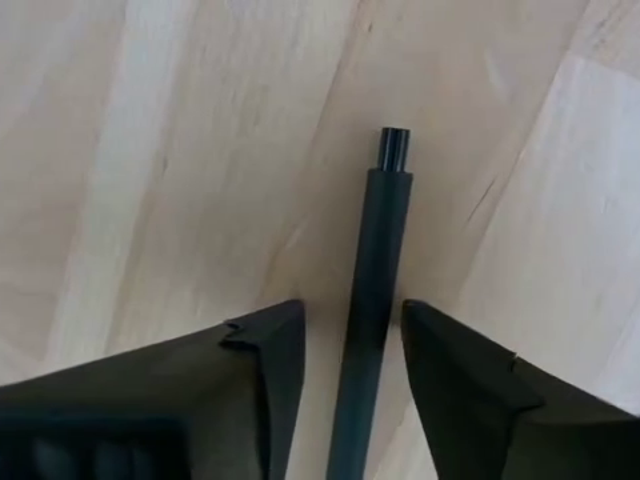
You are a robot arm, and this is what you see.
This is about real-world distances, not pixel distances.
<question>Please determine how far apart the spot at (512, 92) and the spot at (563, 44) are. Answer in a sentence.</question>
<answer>The actual distance between the spot at (512, 92) and the spot at (563, 44) is close to 0.5in.</answer>
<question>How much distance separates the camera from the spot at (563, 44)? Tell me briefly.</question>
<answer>From the lens, the spot at (563, 44) is about 3.3in away.</answer>
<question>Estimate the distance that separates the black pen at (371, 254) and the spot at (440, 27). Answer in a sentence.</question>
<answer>The vector from the black pen at (371, 254) to the spot at (440, 27) has a length of 1.8in.</answer>
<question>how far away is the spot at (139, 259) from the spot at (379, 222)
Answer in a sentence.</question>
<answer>In the real scene, the spot at (379, 222) and the spot at (139, 259) are separated by 2.0in, point to point.</answer>
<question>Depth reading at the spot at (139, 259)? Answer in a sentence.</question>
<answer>Along the camera's viewing axis, the spot at (139, 259) is 3.5in out.</answer>
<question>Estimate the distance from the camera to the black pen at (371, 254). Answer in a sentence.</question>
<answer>The camera sees the black pen at (371, 254) at a depth of 3.5in.</answer>
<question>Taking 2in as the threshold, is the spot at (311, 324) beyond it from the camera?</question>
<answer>yep</answer>
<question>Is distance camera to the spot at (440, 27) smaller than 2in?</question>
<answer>nope</answer>
